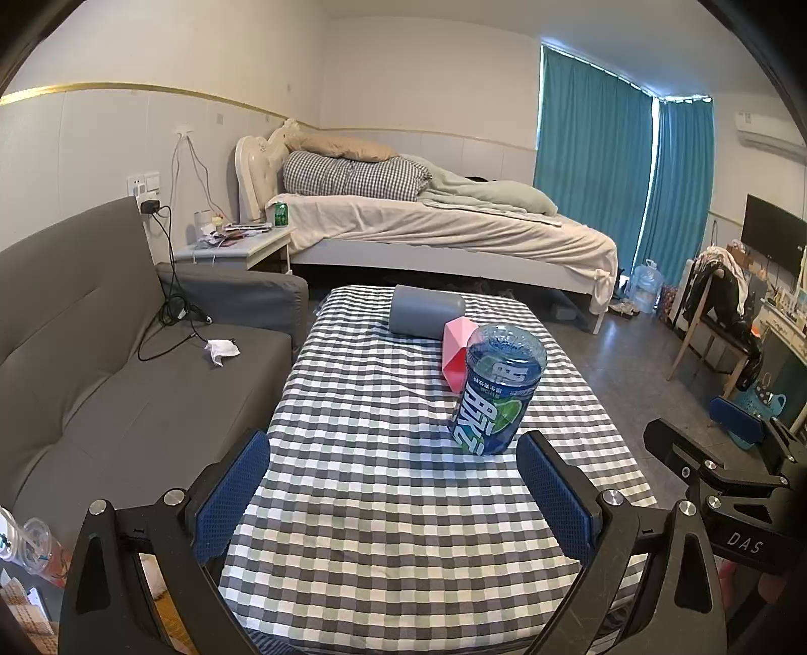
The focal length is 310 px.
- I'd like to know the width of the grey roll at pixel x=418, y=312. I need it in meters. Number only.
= 0.091
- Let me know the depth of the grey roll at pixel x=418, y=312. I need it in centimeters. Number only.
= 42.6
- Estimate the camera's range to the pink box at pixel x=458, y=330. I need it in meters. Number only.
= 0.375
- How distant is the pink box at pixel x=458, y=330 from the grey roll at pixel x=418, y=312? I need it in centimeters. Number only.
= 7.2
